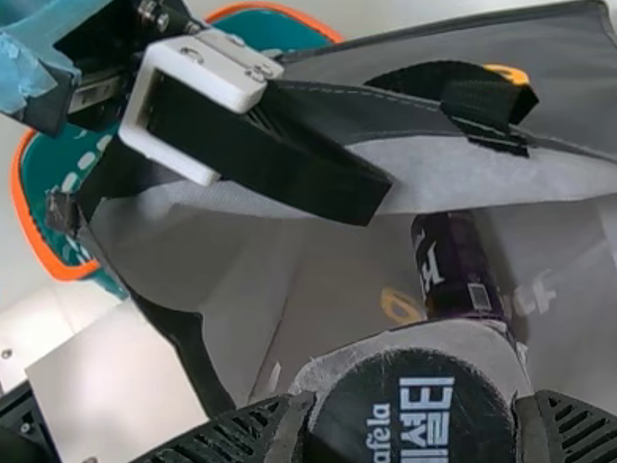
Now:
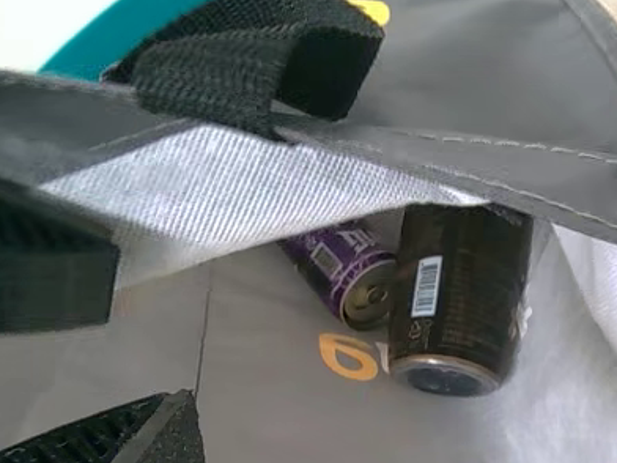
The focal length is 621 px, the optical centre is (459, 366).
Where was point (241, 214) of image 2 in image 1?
[454, 177]
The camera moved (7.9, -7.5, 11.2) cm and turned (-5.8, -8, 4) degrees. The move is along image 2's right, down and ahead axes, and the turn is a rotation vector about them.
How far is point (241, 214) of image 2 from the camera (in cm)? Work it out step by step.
Match in image 1: (454, 177)
Lens distortion: small
Without the rotation = (454, 177) rotated by (5.8, 8, -4) degrees = (527, 102)
Disparity in x = 527 - 241 = 286 px
Pixels from centre = 527 - 459 = 68 px
Depth = (focal length * move right - pixels from centre * move ahead) / disparity = (621 * 7.9 - 68 * 11.2) / 286 = (4905.9 - 761.6) / 286 = 4144.3 / 286 = 14.5 cm
